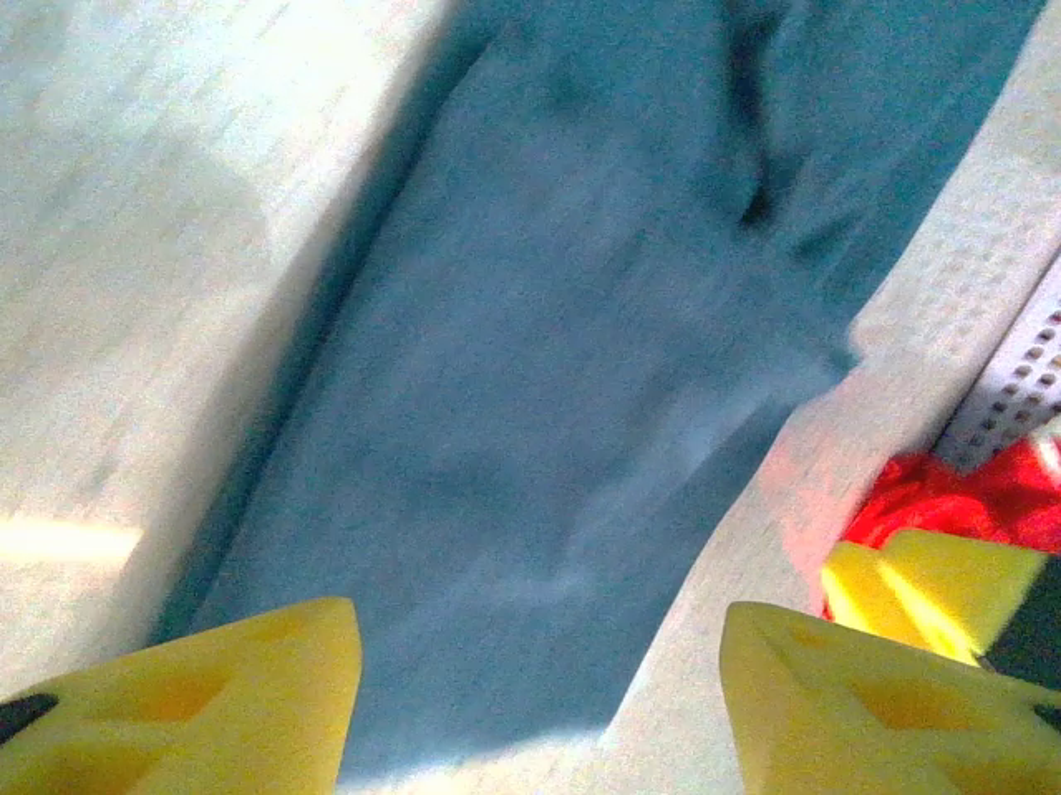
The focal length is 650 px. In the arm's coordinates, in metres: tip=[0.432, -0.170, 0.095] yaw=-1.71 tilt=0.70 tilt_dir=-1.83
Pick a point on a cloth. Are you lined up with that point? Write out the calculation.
Cloth: at (650, 214)
Going straight down, the gripper lands at: (335, 427)
Gap right in the picture ≈ 0.096 m
Gap up in the picture ≈ 0.030 m
Picture right, in the arm's axes = (cos(yaw), sin(yaw)) = (cos(-1.71), sin(-1.71)) = (-0.139, -0.990)
Picture up, in the arm's axes = (-sin(yaw), cos(yaw)) = (0.990, -0.139)
Move = gap right × picture right + gap up × picture up = 0.096 × (-0.139, -0.990) + 0.030 × (0.990, -0.139) = (0.016, -0.099) m
New position = tip + move = (0.432, -0.170) + (0.016, -0.099) = (0.448, -0.269) m
Length of the move = √(0.016² + (-0.099)²) = 0.100 m
Lined up (within 0.02 m)? 0.100 ≥ 0.02, so no
